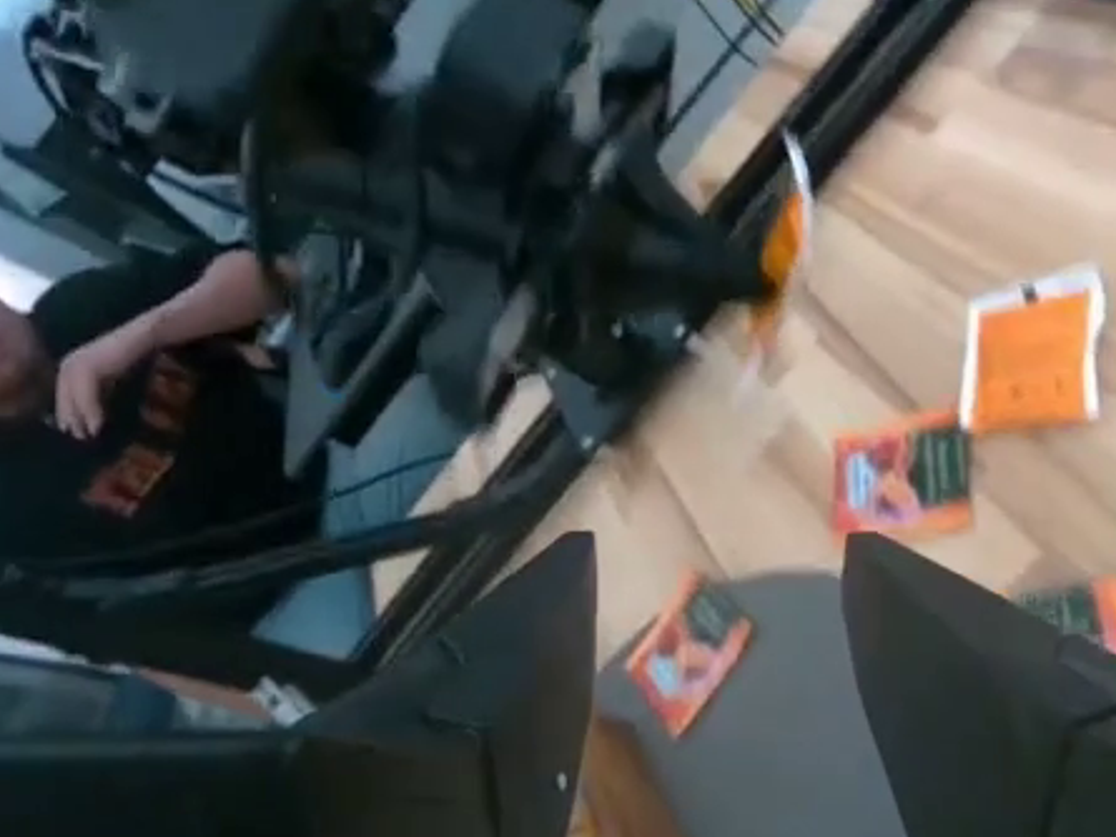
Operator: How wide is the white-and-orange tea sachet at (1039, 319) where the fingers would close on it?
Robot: Around 62 mm, I'd say.
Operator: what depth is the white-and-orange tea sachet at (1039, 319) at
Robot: 397 mm from the camera.
